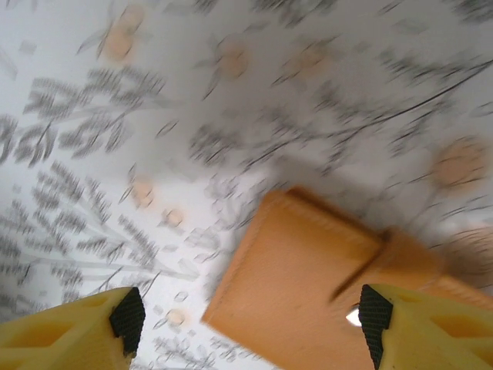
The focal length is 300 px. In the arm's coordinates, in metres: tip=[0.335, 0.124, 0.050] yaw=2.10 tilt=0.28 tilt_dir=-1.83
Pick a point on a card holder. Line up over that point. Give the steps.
Card holder: at (305, 258)
Where the gripper would land: (264, 260)
Error right in the picture ≈ 0.015 m
Error up in the picture ≈ 0.003 m
Picture right, in the arm's axes = (cos(yaw), sin(yaw)) = (cos(2.10), sin(2.10)) = (-0.505, 0.863)
Picture up, in the arm's axes = (-sin(yaw), cos(yaw)) = (-0.863, -0.505)
Move = error right × picture right + error up × picture up = 0.015 × (-0.505, 0.863) + 0.003 × (-0.863, -0.505) = (-0.010, 0.011) m
New position = tip + move = (0.335, 0.124) + (-0.010, 0.011) = (0.325, 0.135) m
Distance to move = √((-0.010)² + 0.011²) = 0.015 m
Lined up already (within 0.02 m)? 0.015 < 0.02, so yes
